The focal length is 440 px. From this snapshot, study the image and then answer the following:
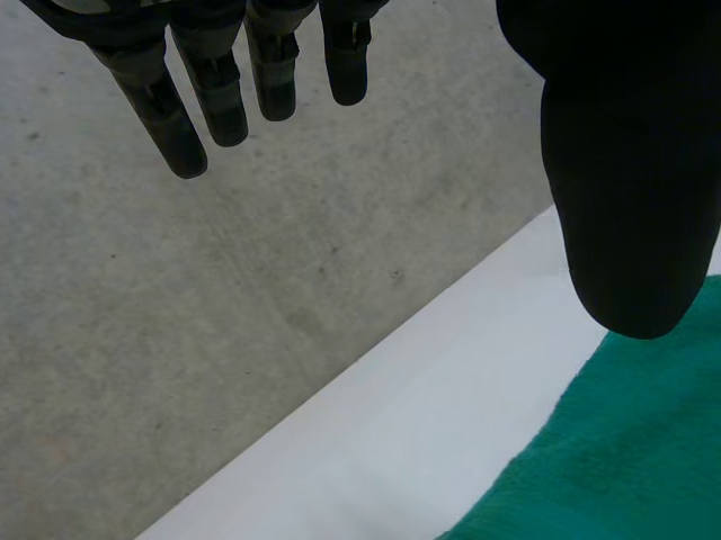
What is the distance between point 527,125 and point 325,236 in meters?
0.529

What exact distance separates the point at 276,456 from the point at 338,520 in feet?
0.664

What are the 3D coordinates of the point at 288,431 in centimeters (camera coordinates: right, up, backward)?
(-9.8, -21.3, -59.6)

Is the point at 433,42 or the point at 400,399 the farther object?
the point at 433,42

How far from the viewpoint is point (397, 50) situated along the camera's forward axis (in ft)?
2.601

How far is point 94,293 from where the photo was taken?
55.5 centimetres

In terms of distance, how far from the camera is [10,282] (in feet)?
1.700

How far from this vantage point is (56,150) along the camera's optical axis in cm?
55.0

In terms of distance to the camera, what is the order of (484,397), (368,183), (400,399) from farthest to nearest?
(368,183)
(400,399)
(484,397)

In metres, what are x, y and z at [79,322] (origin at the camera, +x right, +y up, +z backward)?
(-0.351, -0.060, -0.546)

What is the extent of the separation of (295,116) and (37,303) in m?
0.436

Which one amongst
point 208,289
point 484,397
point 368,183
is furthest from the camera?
point 368,183

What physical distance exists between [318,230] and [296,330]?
16.0 centimetres

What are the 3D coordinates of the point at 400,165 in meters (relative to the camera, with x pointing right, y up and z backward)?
(0.068, 0.189, -0.775)

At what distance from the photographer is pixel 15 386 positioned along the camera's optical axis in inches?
20.18

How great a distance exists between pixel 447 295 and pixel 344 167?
0.278 m

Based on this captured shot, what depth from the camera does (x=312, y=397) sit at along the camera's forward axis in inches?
26.17

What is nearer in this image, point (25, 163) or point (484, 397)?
point (484, 397)

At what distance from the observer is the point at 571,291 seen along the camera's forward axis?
51.0cm

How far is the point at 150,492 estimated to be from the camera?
56.5cm

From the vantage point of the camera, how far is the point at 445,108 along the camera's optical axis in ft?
2.725

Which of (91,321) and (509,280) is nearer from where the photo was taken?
(91,321)

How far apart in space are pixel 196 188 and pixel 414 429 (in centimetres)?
43.7
